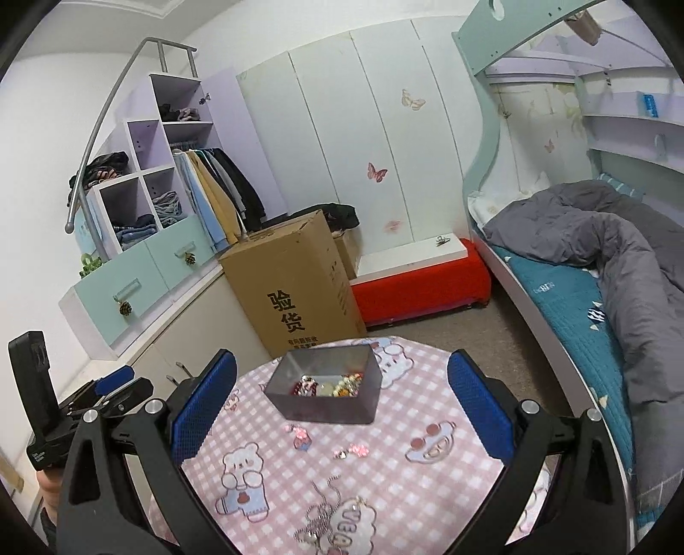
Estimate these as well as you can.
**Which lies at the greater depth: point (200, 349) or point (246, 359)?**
point (246, 359)

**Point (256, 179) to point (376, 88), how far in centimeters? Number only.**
93

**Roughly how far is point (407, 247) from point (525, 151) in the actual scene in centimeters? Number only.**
104

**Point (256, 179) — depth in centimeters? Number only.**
152

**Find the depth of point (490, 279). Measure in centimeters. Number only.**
132

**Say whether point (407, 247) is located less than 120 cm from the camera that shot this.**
no

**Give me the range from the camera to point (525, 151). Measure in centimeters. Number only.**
123

